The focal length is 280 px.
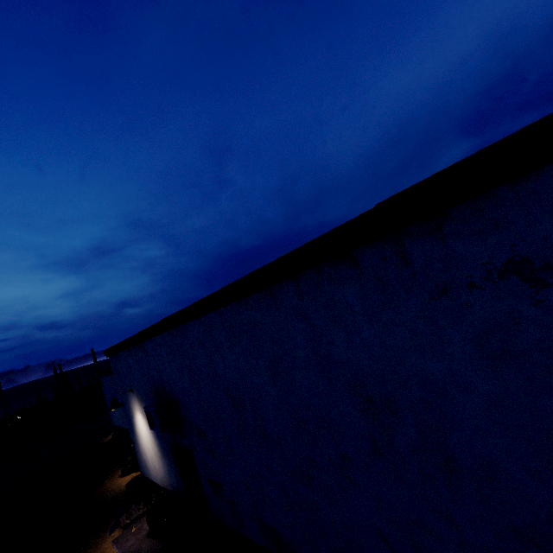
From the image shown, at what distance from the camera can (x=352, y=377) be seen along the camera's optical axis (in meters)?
2.91

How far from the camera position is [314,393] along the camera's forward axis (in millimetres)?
3312

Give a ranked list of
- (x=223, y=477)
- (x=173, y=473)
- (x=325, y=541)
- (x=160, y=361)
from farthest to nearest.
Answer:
(x=173, y=473), (x=160, y=361), (x=223, y=477), (x=325, y=541)

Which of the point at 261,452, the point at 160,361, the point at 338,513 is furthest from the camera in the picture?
the point at 160,361

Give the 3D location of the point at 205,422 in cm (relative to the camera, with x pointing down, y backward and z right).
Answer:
(286, -540, -139)

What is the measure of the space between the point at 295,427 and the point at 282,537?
2.11 m

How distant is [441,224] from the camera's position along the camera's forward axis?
2.13 meters

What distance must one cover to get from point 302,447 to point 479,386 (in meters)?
2.36

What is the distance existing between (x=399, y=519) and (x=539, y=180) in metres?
3.28

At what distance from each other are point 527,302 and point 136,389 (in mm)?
9032

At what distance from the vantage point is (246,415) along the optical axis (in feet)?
14.4

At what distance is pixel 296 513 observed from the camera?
3924mm

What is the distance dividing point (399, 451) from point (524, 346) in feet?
5.03

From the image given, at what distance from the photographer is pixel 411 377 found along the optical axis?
8.15 ft

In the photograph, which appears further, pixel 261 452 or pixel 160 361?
pixel 160 361

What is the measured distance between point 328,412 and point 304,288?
1478mm

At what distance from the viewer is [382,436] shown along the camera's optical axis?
9.14 ft

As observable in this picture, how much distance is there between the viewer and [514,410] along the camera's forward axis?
79.2 inches

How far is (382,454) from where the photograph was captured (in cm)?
282

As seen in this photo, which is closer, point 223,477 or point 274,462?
point 274,462

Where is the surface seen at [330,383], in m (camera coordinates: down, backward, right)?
(1.21, -3.13, 0.61)

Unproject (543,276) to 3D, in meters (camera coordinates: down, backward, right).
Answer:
(0.00, -1.79, 1.73)

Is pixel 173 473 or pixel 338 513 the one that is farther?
pixel 173 473
